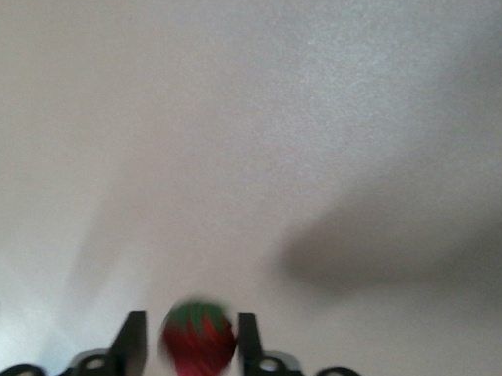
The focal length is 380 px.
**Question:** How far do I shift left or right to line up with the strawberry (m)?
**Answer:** 0.004 m to the right to line up with the strawberry.

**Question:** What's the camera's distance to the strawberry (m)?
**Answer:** It's about 0.144 m away.

